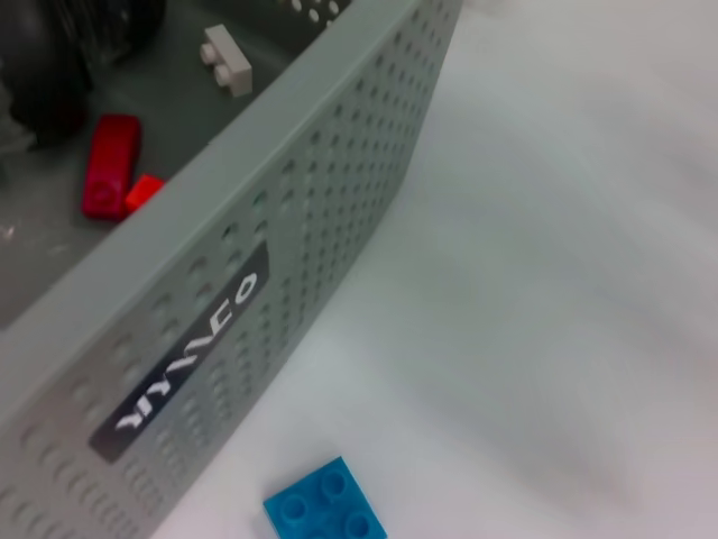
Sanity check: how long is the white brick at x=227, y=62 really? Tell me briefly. Looks like 35 millimetres.
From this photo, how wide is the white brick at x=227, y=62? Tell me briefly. Around 16 millimetres across.
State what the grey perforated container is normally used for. Storing and carrying small items.
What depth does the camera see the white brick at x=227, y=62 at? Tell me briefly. Estimated at 314 millimetres.
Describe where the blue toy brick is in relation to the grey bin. The blue toy brick is on the white surface next to the grey bin, outside it.
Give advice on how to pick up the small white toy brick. Reach down from above, clear of the container's wall, and grip the brick gently by two opposite sides.
